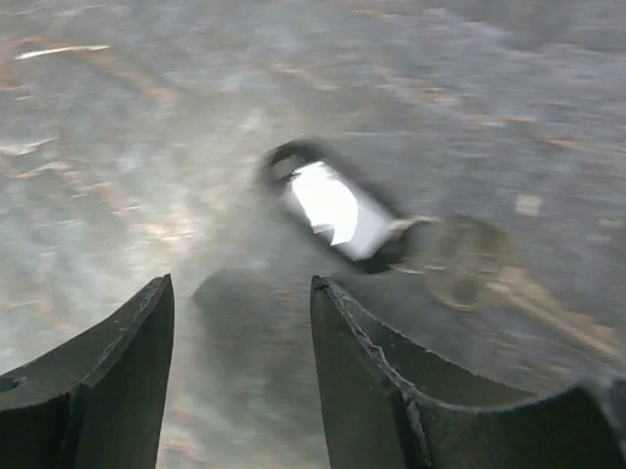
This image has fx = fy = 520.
is point (217,135) more distant from the lens than point (130,390)
(Y/N)
Y
checking depth order, point (396,468) or point (521,226) nearer the camera?
point (396,468)
What's the length of the vector from point (130,390) to point (217,135)? Use millimeters.
93
quick check: point (146,383) or point (496,155) closer to cam?
point (146,383)
Compute the norm of the vector from point (496,155) to point (519,85). Use millimeters.
20
